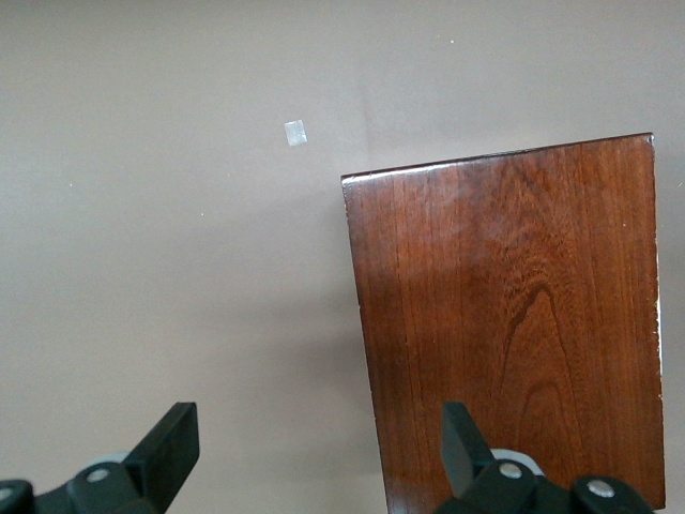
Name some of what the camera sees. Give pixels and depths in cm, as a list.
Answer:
- box [515, 321]: 35.6 cm

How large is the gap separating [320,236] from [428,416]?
10.85 inches

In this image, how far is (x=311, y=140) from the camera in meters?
0.538

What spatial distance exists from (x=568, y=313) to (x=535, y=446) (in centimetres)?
12.6

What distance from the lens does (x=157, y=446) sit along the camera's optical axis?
4.78 inches

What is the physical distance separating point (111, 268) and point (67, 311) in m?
0.092

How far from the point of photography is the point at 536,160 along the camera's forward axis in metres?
0.336

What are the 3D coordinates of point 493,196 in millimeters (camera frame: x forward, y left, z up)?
(341, -122, 54)

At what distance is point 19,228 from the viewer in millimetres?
565

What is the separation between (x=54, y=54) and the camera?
52.9cm

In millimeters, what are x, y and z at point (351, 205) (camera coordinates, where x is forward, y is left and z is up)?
(344, -5, 47)

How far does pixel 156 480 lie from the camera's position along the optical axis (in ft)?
0.394

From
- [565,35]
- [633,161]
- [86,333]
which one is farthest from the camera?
[86,333]

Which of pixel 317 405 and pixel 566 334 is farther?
pixel 317 405

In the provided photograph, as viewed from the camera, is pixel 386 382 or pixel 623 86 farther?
pixel 623 86

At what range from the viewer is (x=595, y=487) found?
3.80 inches

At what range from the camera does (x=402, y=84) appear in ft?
1.725

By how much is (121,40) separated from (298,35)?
8.91 inches
